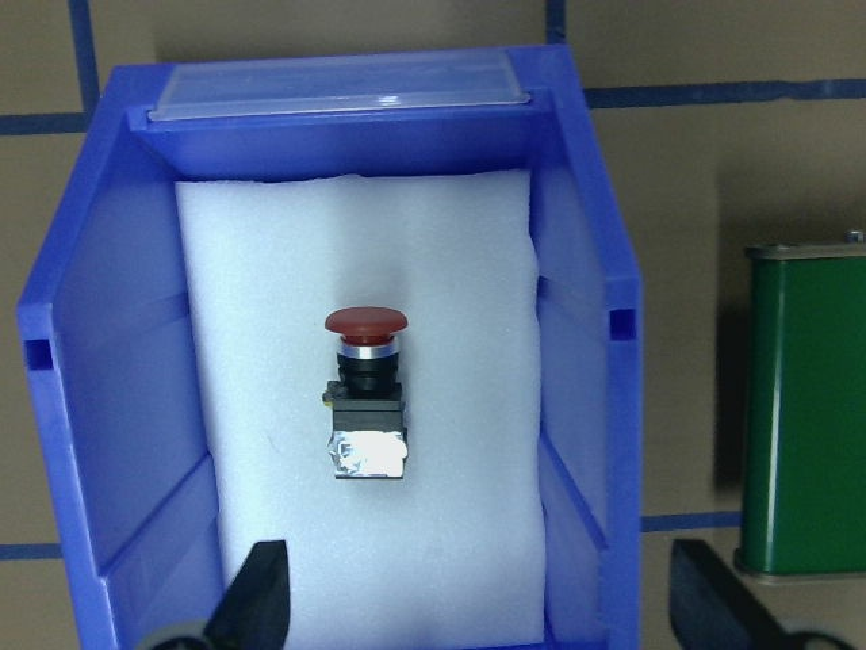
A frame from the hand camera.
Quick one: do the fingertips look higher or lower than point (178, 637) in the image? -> higher
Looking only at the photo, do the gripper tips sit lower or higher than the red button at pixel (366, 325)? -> lower
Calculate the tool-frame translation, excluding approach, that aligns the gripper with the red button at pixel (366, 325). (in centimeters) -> 4.4 to the left / 4.5 up
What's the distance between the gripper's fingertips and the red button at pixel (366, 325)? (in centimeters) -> 13.6
